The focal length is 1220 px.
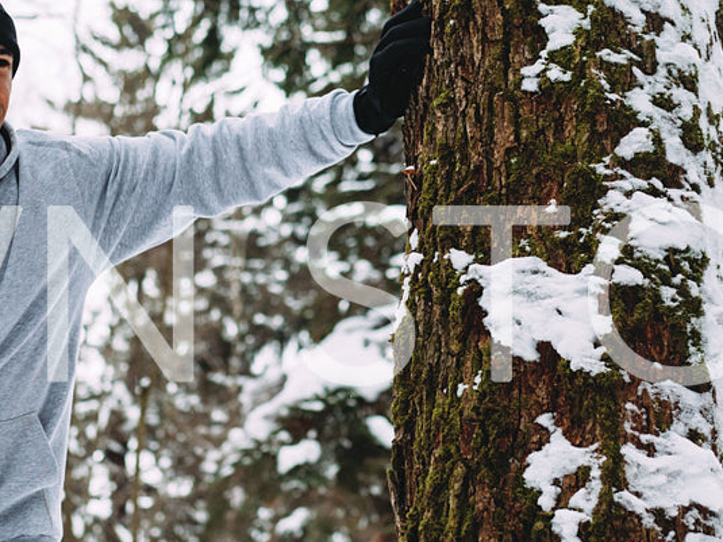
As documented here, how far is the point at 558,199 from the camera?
6.35ft

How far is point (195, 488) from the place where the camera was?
47.3ft

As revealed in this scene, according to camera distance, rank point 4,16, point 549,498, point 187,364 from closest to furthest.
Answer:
point 549,498 < point 4,16 < point 187,364

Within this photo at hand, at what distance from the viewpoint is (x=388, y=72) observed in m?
2.12

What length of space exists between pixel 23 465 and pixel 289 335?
9.14 m

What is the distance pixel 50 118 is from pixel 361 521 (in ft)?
17.8

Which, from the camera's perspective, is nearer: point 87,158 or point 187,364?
point 87,158

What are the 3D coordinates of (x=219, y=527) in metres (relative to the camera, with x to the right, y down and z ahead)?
(-1.18, 2.13, 9.97)

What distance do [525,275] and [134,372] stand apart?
37.5ft

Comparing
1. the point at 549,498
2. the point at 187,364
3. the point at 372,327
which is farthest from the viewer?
the point at 187,364

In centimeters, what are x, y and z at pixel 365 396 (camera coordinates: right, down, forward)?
(2, 84, 811)

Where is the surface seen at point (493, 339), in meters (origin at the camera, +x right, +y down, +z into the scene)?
(0.20, 0.11, 1.90)

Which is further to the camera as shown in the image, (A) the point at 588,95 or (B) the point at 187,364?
(B) the point at 187,364

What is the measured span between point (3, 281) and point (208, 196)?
416 millimetres

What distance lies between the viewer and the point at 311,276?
9545 millimetres

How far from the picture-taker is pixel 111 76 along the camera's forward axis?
42.7 ft

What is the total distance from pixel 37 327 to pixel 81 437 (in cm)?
1232

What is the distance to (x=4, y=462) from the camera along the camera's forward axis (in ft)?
6.61

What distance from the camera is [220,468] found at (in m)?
9.51

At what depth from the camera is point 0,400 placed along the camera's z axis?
205cm

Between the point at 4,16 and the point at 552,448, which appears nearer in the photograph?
the point at 552,448

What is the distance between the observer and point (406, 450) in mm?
2007

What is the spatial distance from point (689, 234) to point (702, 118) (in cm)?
22
